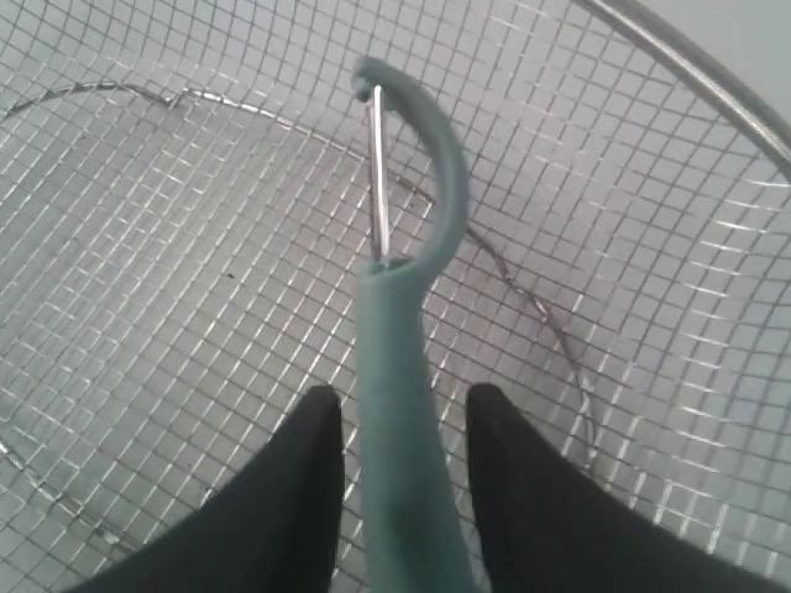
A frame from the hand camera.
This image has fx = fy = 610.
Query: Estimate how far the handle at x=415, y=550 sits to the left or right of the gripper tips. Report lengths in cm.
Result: right 0.3 cm
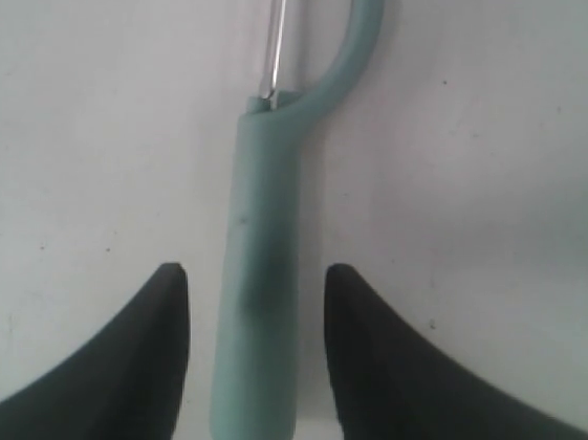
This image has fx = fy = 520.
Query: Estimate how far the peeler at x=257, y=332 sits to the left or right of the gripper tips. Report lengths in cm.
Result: right 0.2 cm
